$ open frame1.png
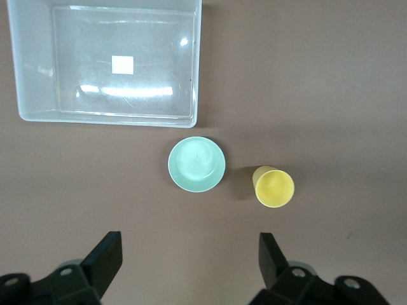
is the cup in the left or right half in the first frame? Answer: Right
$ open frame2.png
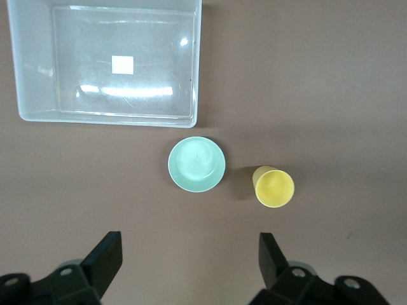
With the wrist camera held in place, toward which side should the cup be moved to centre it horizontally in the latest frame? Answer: Left
